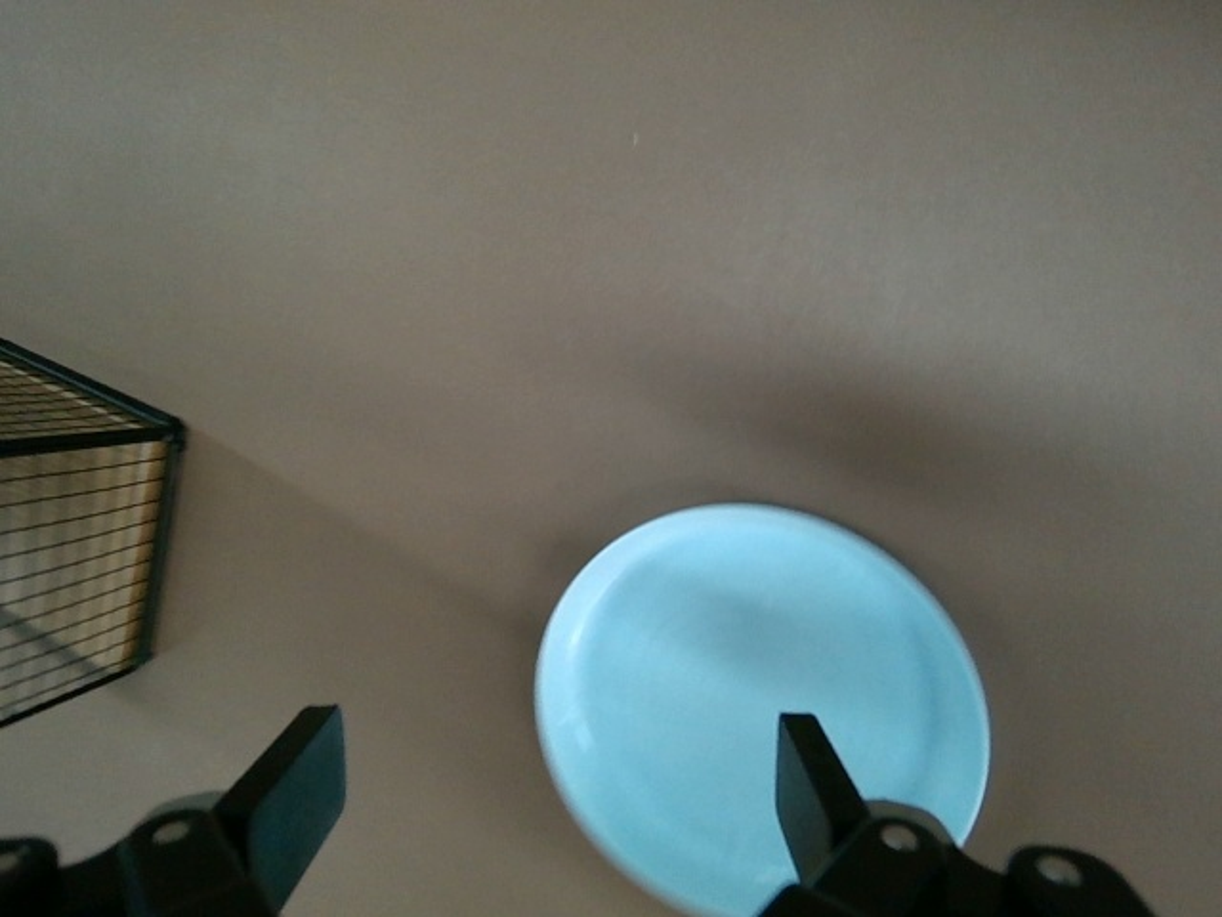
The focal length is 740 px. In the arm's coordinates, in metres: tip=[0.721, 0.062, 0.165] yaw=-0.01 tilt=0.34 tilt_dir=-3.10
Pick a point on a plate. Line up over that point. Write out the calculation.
Plate: at (722, 619)
Going straight down, the gripper lands at: (710, 555)
Error right in the image ≈ 0.005 m
Error up in the image ≈ -0.029 m
Image right, in the arm's axes = (cos(yaw), sin(yaw)) = (cos(-0.01), sin(-0.01)) = (1.000, -0.010)
Image up, in the arm's axes = (-sin(yaw), cos(yaw)) = (0.010, 1.000)
Move = error right × image right + error up × image up = 0.005 × (1.000, -0.010) + (-0.029) × (0.010, 1.000) = (0.005, -0.029) m
New position = tip + move = (0.721, 0.062) + (0.005, -0.029) = (0.726, 0.033) m
Length of the move = √(0.005² + (-0.029)²) = 0.029 m
Already lined up (within 0.02 m)? 0.029 ≥ 0.02, so no
